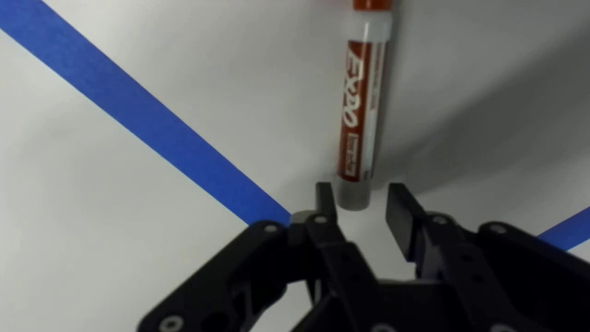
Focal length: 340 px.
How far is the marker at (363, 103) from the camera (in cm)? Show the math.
Physical size ≈ 1.7 cm
Edges: (342, 101), (379, 106)
Size in pixels = sqrt((379 - 342)^2 + (106 - 101)^2) = 37 px
Depth = focal length * physical size / size in pixels = 340 * 1.7 / 37 = 15.6 cm
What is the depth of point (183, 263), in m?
0.21
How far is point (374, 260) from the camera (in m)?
0.21
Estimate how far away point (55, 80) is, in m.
0.15
